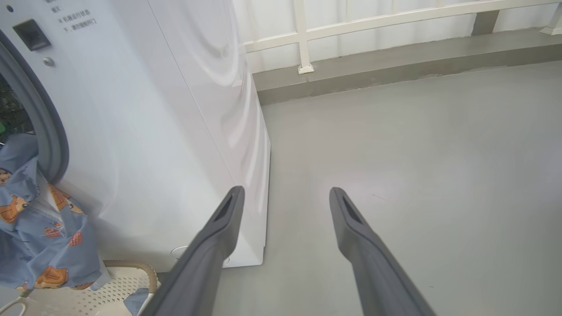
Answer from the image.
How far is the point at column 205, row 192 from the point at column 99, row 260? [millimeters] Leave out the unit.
259
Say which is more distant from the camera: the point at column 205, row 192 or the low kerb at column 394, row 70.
low kerb at column 394, row 70
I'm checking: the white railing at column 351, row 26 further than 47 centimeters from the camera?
Yes
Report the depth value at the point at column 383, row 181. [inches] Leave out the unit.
21.6
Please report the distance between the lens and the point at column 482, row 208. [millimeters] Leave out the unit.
442
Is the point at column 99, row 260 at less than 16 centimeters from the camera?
No
